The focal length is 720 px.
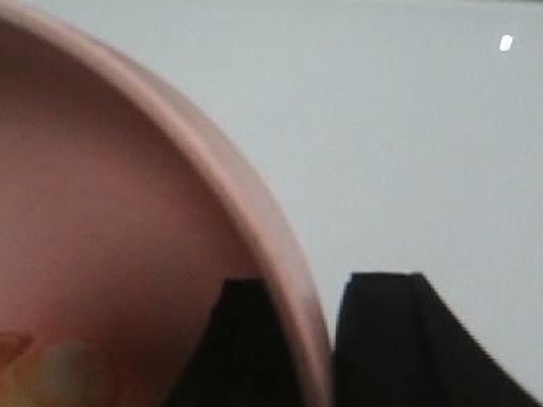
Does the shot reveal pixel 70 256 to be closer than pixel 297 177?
Yes

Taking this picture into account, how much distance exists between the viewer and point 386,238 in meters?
0.419

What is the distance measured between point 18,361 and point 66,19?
0.468 metres

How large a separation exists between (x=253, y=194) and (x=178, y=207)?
4.2cm

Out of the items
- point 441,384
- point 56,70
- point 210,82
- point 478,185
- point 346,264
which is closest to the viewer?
point 441,384

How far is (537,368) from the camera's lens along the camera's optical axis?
0.361 m

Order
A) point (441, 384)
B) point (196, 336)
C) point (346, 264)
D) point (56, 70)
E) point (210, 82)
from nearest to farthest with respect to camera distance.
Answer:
point (441, 384)
point (56, 70)
point (196, 336)
point (346, 264)
point (210, 82)

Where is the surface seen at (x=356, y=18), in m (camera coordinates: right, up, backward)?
(0.067, 0.145, -0.549)

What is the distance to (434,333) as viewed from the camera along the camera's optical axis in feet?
0.306

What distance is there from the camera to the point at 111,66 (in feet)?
0.320

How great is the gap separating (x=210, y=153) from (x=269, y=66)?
44.2 cm

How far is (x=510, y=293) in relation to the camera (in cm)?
38.8

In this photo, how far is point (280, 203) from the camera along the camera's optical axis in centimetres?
44.2

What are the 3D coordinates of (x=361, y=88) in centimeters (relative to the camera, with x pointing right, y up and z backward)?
(6.4, 8.1, -50.1)

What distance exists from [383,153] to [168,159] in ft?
1.134

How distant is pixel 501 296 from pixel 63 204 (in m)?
0.296

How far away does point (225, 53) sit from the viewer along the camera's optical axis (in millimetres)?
538

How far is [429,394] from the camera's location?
86 millimetres

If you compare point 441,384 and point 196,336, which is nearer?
point 441,384

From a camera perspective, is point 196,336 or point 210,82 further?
point 210,82

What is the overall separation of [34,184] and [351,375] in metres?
0.084

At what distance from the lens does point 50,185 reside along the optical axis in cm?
14.6

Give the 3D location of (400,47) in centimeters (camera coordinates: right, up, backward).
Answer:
(9.6, 11.6, -52.3)
